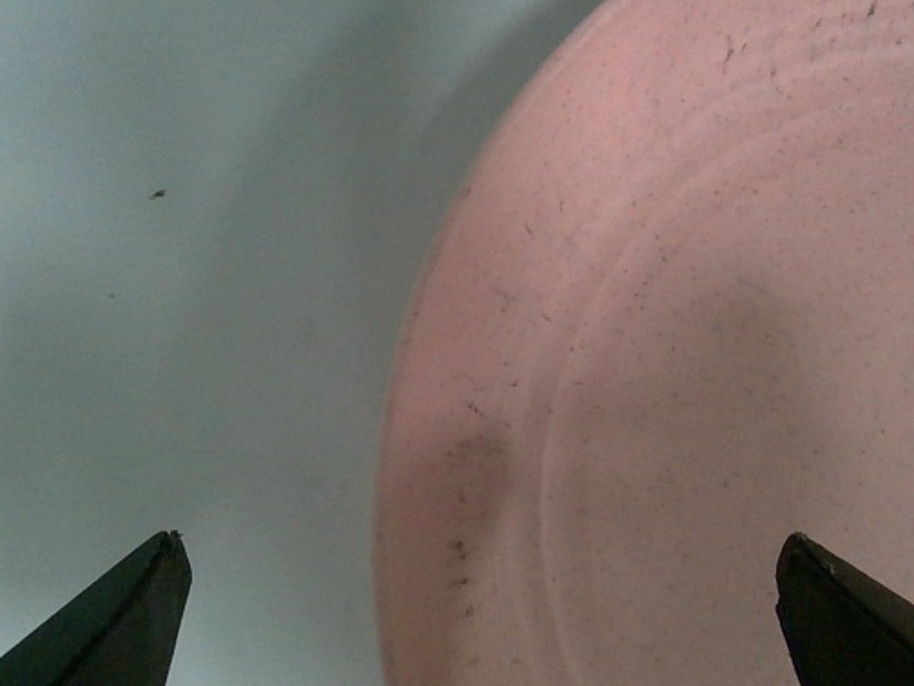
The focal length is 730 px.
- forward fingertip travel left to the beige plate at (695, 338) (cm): 4.4
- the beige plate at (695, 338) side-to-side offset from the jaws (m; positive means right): +0.046
